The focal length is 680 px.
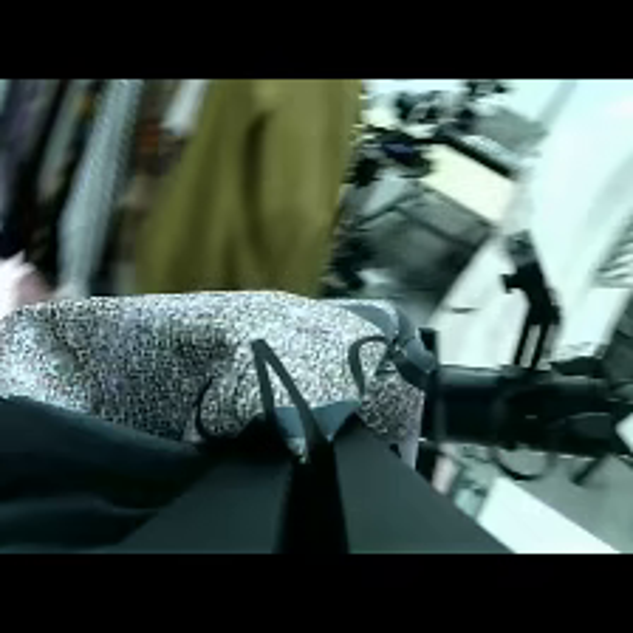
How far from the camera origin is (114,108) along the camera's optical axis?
1.626 ft

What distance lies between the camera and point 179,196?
1.701 feet

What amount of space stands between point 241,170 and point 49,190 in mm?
155

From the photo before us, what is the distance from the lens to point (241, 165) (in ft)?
1.789

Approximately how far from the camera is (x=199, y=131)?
50.1 centimetres

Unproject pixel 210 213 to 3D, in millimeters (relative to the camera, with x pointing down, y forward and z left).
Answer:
(-91, 544, 68)

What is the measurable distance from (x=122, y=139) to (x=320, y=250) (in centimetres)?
22.4

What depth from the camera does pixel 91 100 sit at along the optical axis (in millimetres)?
512

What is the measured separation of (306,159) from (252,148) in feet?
0.214

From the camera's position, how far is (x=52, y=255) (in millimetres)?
576

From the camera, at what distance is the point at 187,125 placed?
0.497m

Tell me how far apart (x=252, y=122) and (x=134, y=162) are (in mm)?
97

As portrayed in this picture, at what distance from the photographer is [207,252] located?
561 mm

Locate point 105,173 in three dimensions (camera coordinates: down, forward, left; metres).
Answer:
(-0.116, 0.513, 0.143)

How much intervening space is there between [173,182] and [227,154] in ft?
0.162

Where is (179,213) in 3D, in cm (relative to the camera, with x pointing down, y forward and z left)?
(-8.9, 52.7, 9.0)

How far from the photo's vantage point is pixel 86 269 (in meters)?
0.545

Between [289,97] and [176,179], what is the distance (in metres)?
0.118
